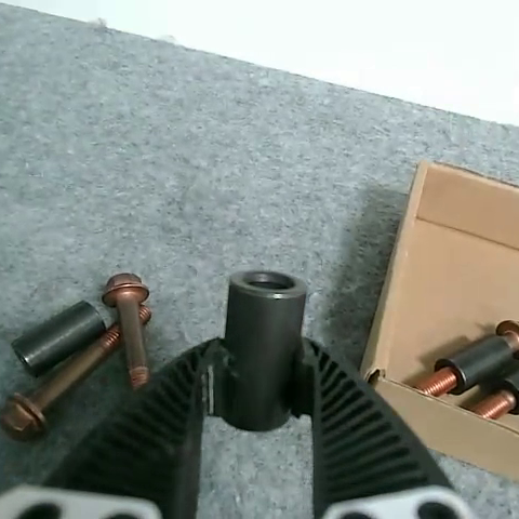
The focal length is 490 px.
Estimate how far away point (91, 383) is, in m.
0.204
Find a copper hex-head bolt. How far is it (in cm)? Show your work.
Location: (462, 370)
Opposite edges: (469, 345), (487, 379)
Span in the image = √((487 − 469)² + (379 − 345)²) = 38 px
Actual span ≈ 1.7 cm
Distance from the camera = focal length × actual span ÷ span in the image = 490 × 1.7 ÷ 38 = 21.9 cm
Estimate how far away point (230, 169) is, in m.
0.318
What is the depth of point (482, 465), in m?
0.203
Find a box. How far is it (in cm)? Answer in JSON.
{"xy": [489, 253], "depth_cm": 29.6}
